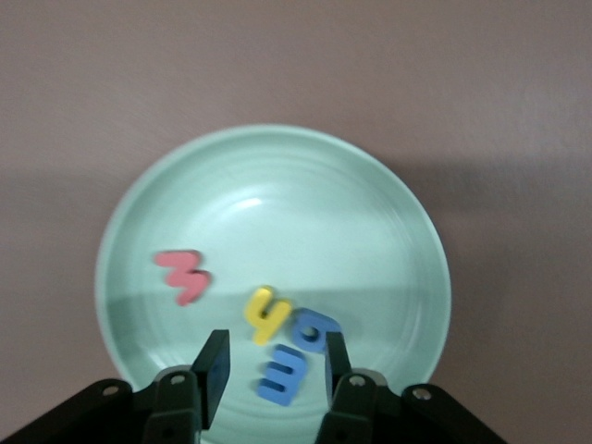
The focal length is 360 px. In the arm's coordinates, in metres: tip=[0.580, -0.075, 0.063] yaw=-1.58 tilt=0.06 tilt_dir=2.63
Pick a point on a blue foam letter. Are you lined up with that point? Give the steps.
Blue foam letter: at (287, 370)
Going straight down, the gripper lands at: (284, 315)
Offset right in the image: about 0.000 m
Offset up in the image: about -0.040 m
Image right, in the arm's axes = (cos(yaw), sin(yaw)) = (cos(-1.58), sin(-1.58)) = (-0.009, -1.000)
Image up, in the arm's axes = (-sin(yaw), cos(yaw)) = (1.000, -0.009)
Move = offset right * image right + offset up * image up = 0.000 * (-0.009, -1.000) + (-0.040) * (1.000, -0.009) = (-0.040, 0.000) m
Goal = tip + move = (0.580, -0.075) + (-0.040, 0.000) = (0.540, -0.075) m
Length of the move = sqrt((-0.040)^2 + 0.000^2) = 0.040 m
Lined up (within 0.02 m)? 0.040 >= 0.02, so no
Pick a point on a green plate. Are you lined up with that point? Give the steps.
Green plate: at (287, 208)
Going straight down, the gripper lands at: (284, 315)
Offset right in the image: about 0.003 m
Offset up in the image: about 0.065 m
Image right, in the arm's axes = (cos(yaw), sin(yaw)) = (cos(-1.58), sin(-1.58)) = (-0.009, -1.000)
Image up, in the arm's axes = (-sin(yaw), cos(yaw)) = (1.000, -0.009)
Move = offset right * image right + offset up * image up = 0.003 * (-0.009, -1.000) + 0.065 * (1.000, -0.009) = (0.065, -0.004) m
Goal = tip + move = (0.580, -0.075) + (0.065, -0.004) = (0.645, -0.079) m
Length of the move = sqrt(0.065^2 + (-0.004)^2) = 0.065 m
Lined up (within 0.02 m)? 0.065 >= 0.02, so no
